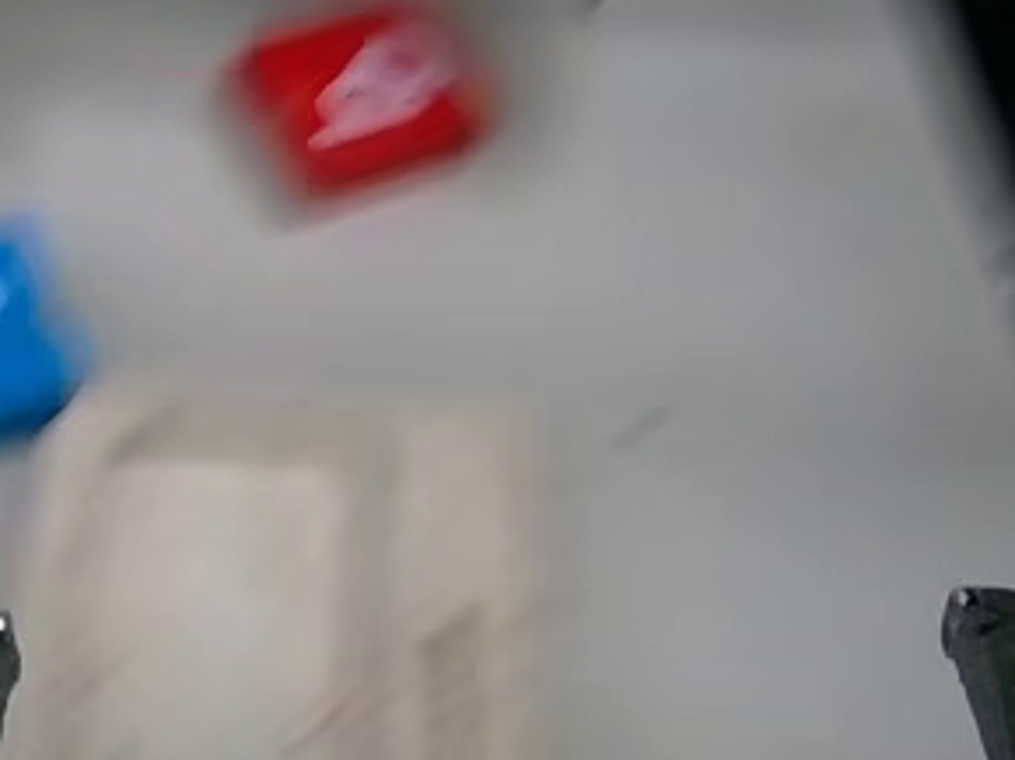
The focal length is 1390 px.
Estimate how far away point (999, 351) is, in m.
0.192
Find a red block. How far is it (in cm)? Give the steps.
Location: (369, 92)
Edge pixels: (259, 124), (474, 59)
Span in pixels = sqrt((474 - 259)**2 + (124 - 59)**2) = 225 px
Real span ~ 3.5 cm
Distance from the camera = focal length * real span / span in pixels = 1390 * 3.5 / 225 = 21.6 cm
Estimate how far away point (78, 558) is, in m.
0.164
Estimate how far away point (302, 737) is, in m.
0.153
